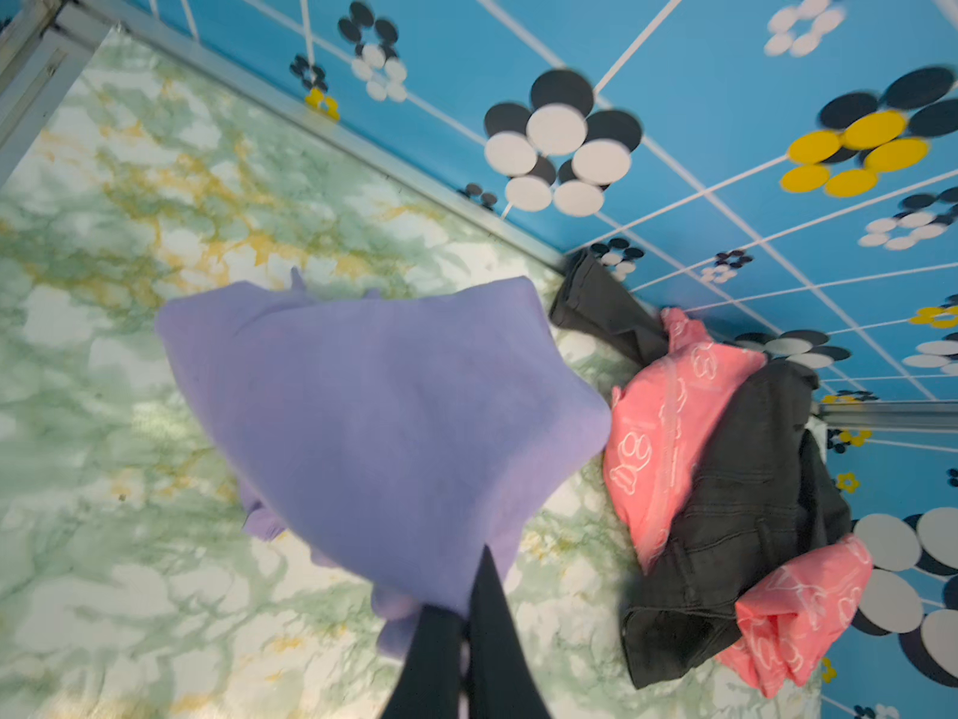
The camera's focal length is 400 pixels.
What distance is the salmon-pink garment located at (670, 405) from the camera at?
It's roughly 48.0 centimetres from the lens.
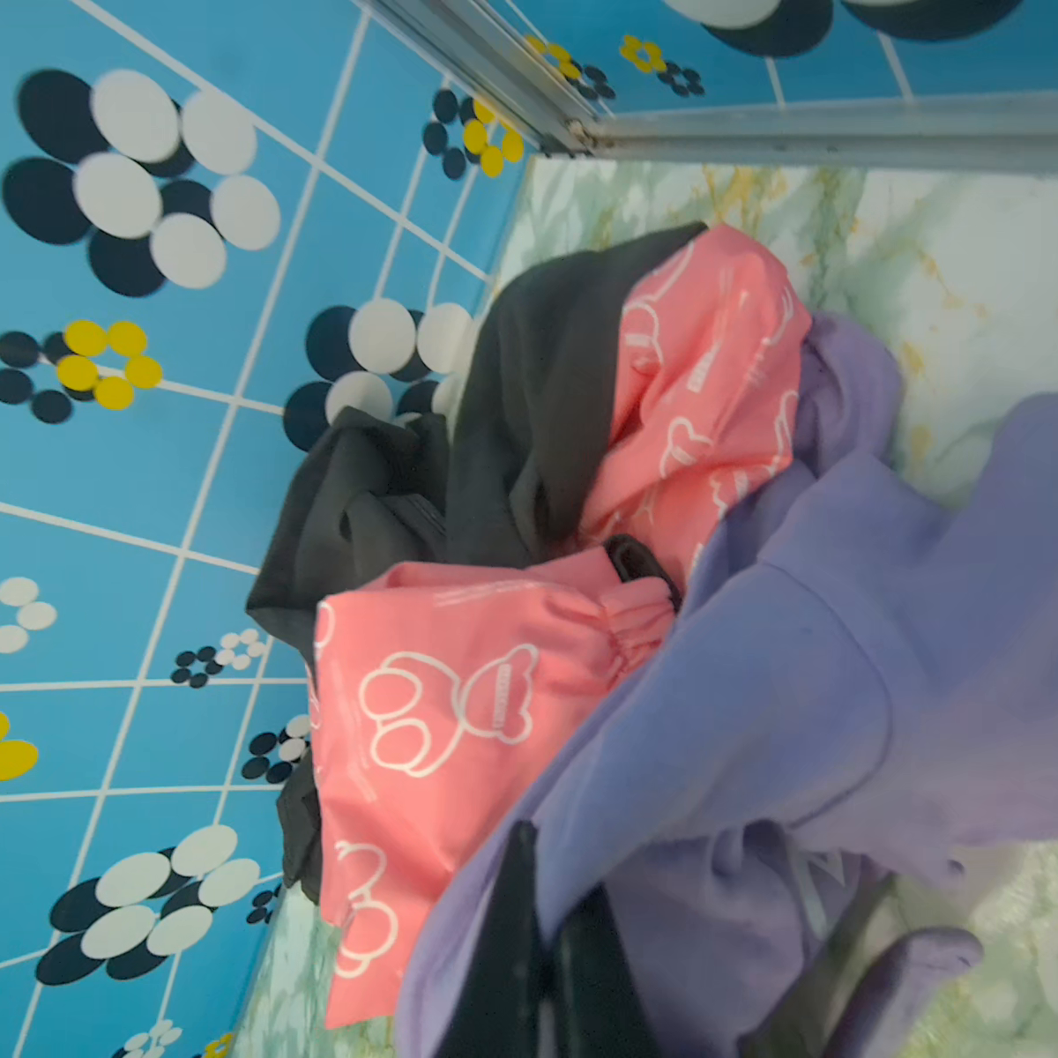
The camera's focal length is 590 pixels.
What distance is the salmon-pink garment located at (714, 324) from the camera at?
It's roughly 23.7 centimetres from the lens.
